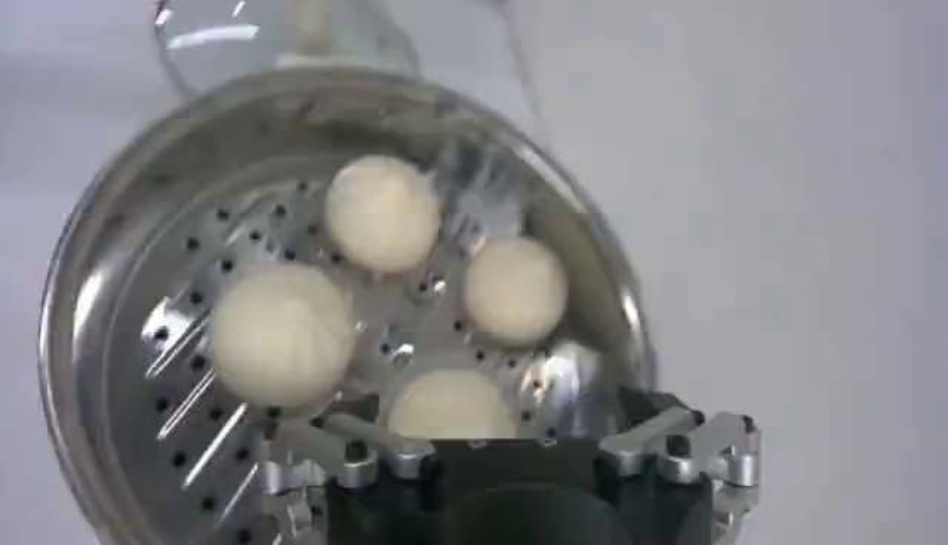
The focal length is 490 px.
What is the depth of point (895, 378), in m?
0.355
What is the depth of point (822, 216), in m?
0.403
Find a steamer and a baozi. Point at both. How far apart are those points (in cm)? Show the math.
Steamer: pixel (111, 267), depth ≈ 23.7 cm
Baozi: pixel (283, 335), depth ≈ 24.0 cm
Offset in the image plane ≈ 9.0 cm
Depth offset = 24.0 − 23.7 = 0.3 cm
Straight-line distance = √(offset in the image plane² + depth offset²) = √(9.0² + 0.3²) = 9.0 cm
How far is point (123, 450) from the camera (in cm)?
22.2
